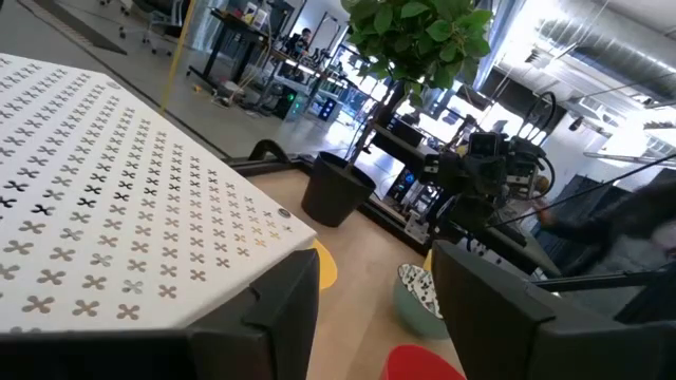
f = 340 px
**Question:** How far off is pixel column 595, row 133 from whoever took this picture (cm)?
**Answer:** 490.2

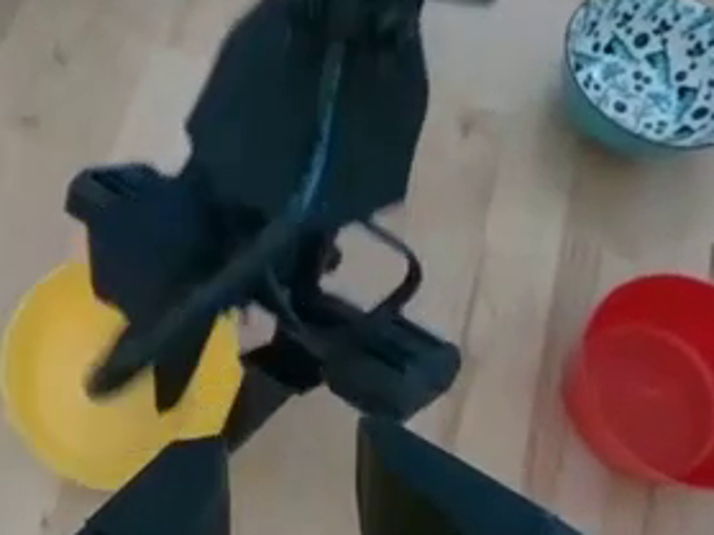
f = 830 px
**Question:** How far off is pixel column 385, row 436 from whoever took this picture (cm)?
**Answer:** 10.1

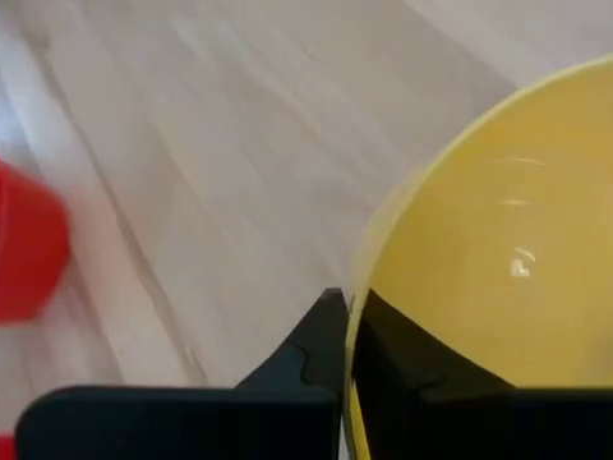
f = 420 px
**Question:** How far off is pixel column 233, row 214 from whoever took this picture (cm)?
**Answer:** 20.9

